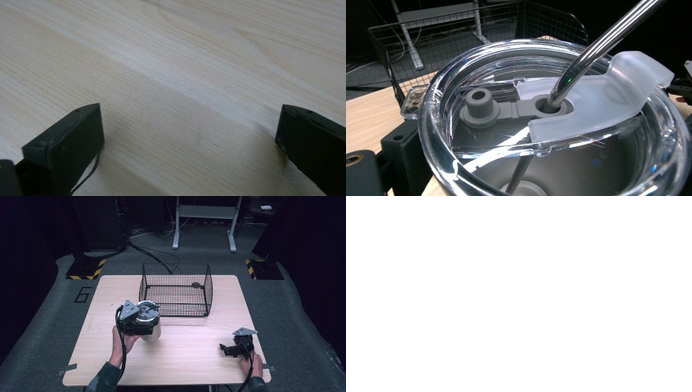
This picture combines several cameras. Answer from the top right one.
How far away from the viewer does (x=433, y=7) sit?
178.0 centimetres

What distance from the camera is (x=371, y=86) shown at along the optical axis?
56.05 inches

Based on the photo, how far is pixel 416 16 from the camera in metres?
1.693

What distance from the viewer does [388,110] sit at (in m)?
0.369

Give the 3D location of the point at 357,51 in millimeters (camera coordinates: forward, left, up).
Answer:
(1568, 1438, 413)

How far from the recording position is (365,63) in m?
1.670

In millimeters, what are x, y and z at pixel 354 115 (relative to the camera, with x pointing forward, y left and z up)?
(356, 334, -35)

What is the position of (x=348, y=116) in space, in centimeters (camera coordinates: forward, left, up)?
(35.5, 34.3, -3.7)

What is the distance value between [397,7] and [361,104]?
1618mm

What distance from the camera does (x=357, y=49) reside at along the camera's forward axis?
1552 mm

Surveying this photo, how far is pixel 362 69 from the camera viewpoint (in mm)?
1602

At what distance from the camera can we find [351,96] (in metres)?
1.336

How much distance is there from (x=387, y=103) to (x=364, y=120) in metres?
0.053

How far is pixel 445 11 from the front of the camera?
184.9 cm
